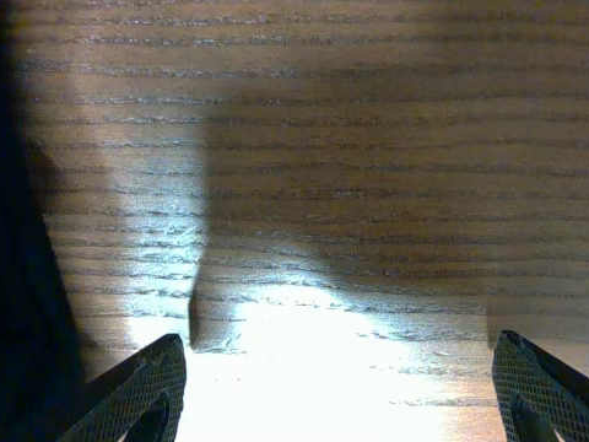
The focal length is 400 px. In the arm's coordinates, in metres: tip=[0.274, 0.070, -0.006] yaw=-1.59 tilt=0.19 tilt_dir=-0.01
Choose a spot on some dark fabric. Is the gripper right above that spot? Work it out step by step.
Dark fabric: at (14, 360)
Going straight down, the gripper lands at: (335, 348)
Offset right in the picture ≈ -0.079 m
Offset up in the picture ≈ -0.002 m
Picture right, in the arm's axes = (cos(yaw), sin(yaw)) = (cos(-1.59), sin(-1.59)) = (-0.019, -1.000)
Picture up, in the arm's axes = (-sin(yaw), cos(yaw)) = (1.000, -0.019)
Move = offset right × picture right + offset up × picture up = -0.079 × (-0.019, -1.000) + (-0.002) × (1.000, -0.019) = (0.000, 0.079) m
Target = tip + move = (0.274, 0.070) + (0.000, 0.079) = (0.274, 0.149) m
Distance to move = √(0.000² + 0.079²) = 0.079 m
Lined up (within 0.02 m)? 0.079 ≥ 0.02, so no
